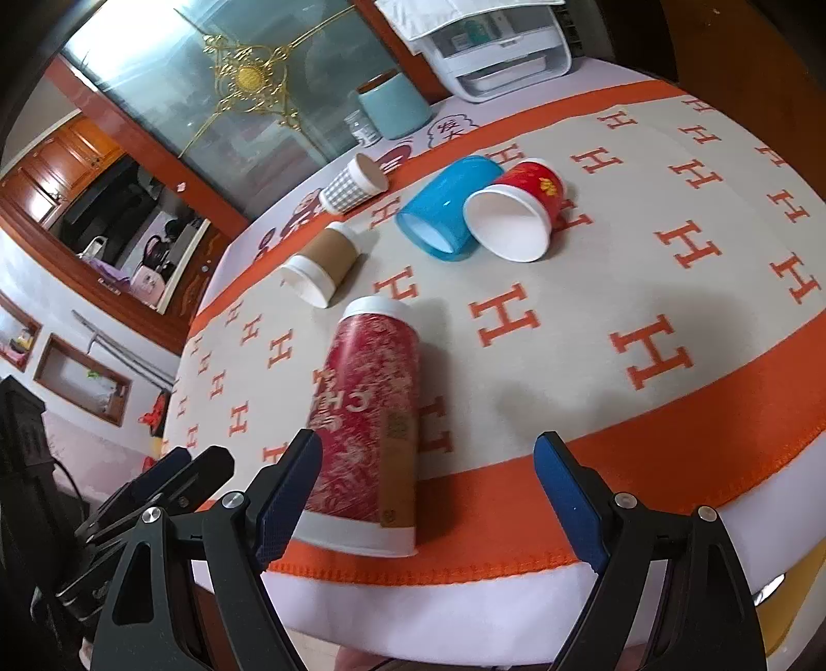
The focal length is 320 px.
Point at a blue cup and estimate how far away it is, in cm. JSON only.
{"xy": [431, 220], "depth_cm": 25.4}
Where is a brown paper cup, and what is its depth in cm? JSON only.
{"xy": [314, 271], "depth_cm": 31.5}
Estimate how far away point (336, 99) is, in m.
0.576
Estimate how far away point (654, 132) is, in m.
0.243
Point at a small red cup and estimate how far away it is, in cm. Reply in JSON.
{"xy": [511, 215], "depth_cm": 22.7}
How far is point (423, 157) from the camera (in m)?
0.435
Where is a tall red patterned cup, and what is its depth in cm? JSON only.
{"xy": [360, 509], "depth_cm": 15.2}
